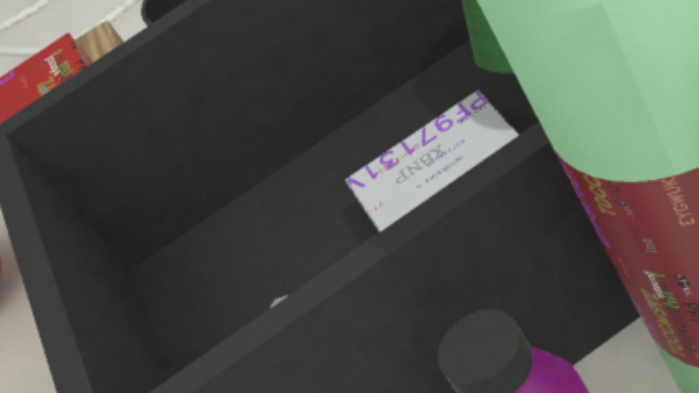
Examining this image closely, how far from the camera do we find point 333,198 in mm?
738

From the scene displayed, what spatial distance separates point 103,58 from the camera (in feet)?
2.34

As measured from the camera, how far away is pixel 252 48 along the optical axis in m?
0.73

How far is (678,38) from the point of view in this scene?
386 mm

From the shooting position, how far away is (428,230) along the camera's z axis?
1.686ft

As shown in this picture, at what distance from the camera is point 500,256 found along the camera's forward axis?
21.09 inches

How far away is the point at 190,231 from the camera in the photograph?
777 millimetres
